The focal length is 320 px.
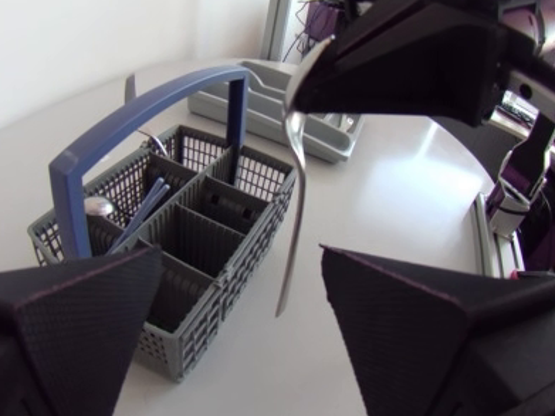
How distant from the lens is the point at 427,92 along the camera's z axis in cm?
11.4

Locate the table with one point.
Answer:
(368,195)

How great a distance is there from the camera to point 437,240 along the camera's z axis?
0.471m

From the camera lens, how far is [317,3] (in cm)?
133.5

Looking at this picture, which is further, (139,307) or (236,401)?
(236,401)

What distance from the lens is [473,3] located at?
4.04 inches

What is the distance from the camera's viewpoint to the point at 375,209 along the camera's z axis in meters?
0.500

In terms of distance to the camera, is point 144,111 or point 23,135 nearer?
point 144,111

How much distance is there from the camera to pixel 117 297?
2.72 inches

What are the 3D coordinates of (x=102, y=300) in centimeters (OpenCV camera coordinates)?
(-3.8, 2.2, 6.2)

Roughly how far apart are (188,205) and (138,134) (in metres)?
0.323

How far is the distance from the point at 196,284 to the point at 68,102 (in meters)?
0.606

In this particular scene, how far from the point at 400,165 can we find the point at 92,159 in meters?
0.604

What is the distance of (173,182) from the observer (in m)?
0.318

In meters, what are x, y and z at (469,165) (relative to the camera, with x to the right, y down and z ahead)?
(0.490, -0.092, 0.710)

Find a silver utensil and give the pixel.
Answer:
(298,189)

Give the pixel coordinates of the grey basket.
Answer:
(212, 209)

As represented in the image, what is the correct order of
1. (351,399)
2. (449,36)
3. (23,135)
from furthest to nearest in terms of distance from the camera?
1. (23,135)
2. (351,399)
3. (449,36)

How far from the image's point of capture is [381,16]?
115 mm

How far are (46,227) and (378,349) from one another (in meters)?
0.253
